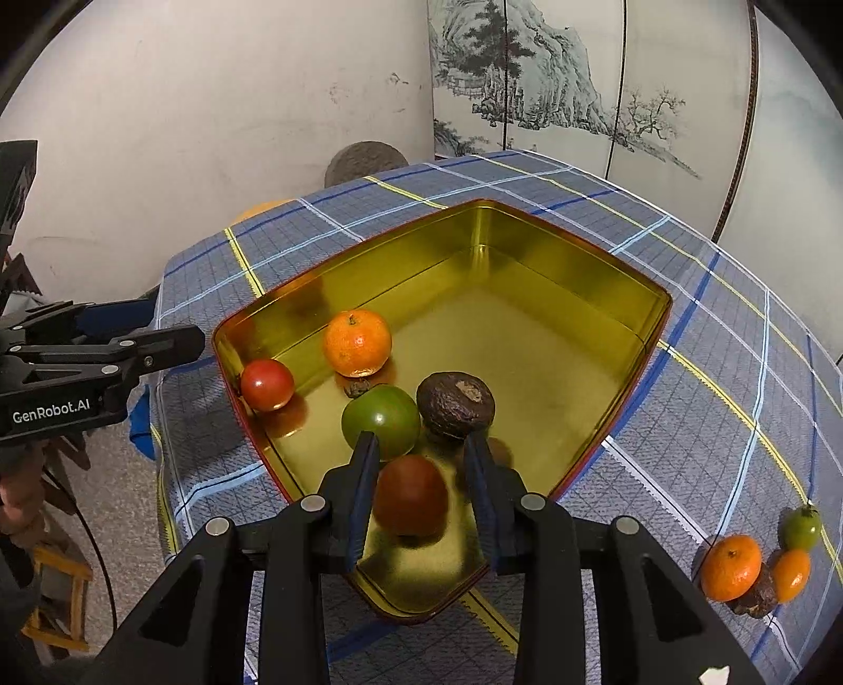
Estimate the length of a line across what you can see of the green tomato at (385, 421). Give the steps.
Actual size ~ 3.6 cm
Edge pixels: (344, 438), (417, 410)
Size in pixels = sqrt((417 - 344)**2 + (438 - 410)**2) = 78 px
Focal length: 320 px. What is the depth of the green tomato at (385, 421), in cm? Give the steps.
Distance = focal length * actual size / size in pixels = 320 * 3.6 / 78 = 14.8 cm
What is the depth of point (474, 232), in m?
0.264
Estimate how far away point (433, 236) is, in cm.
23.7
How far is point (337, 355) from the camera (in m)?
0.173
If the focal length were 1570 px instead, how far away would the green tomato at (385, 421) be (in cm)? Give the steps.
Distance = focal length * actual size / size in pixels = 1570 * 3.6 / 78 = 72.5 cm
